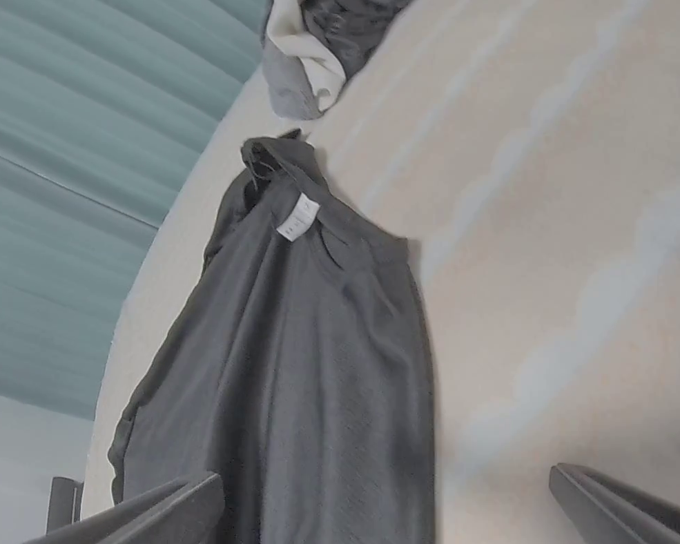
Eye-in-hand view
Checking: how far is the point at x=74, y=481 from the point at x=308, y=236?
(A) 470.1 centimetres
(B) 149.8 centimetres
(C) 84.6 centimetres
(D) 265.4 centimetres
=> (D)
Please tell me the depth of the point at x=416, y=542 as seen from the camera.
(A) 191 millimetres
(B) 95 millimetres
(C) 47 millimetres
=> (B)
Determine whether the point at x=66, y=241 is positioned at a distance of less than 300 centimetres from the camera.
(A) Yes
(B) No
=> (A)
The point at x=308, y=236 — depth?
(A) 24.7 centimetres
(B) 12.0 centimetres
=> (A)
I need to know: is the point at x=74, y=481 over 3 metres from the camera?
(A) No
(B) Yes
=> (A)
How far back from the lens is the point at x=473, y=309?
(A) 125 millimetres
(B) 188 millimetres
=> (A)
